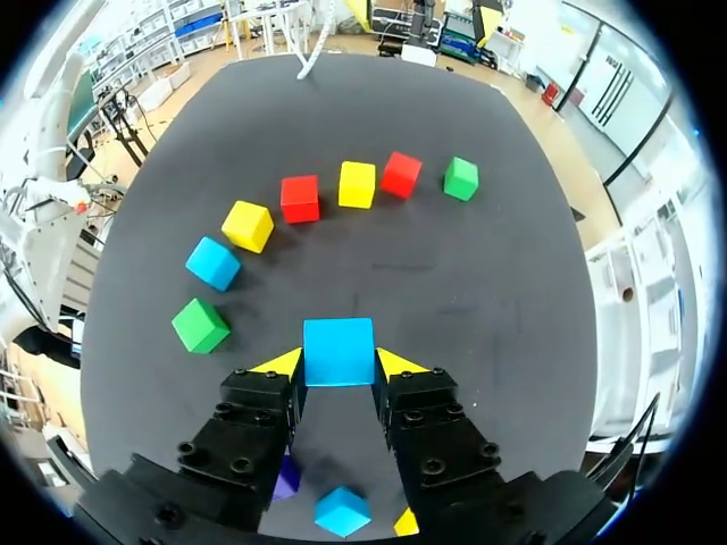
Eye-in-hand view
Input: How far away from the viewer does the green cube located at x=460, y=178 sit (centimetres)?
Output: 21.1 cm.
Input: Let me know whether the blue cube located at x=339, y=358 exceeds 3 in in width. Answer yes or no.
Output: No.
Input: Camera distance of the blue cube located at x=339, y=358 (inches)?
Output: 3.8 in.
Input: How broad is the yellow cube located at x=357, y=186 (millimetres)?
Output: 30 mm.
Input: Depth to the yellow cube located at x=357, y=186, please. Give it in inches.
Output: 7.7 in.
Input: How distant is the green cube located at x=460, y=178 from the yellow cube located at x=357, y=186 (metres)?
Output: 0.108 m.
